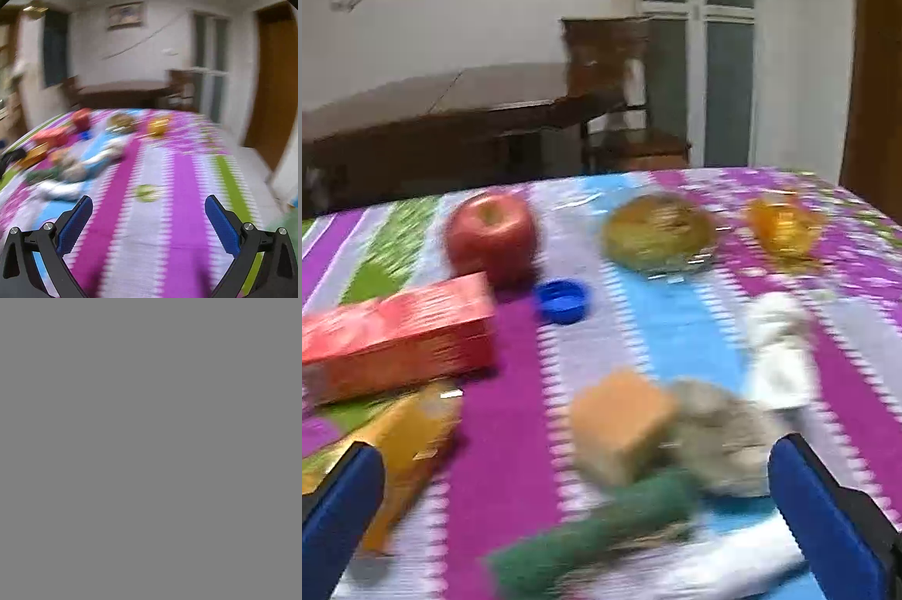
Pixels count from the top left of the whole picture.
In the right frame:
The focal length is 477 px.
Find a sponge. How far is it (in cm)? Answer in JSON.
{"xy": [625, 424], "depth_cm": 21.3}
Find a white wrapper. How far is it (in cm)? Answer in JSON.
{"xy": [722, 579], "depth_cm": 15.9}
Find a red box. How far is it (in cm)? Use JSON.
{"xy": [397, 338], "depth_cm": 26.9}
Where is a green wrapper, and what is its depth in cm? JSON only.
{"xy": [590, 552], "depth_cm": 17.3}
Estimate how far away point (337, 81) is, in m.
1.911
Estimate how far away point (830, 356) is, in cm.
28.8
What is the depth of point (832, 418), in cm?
24.3
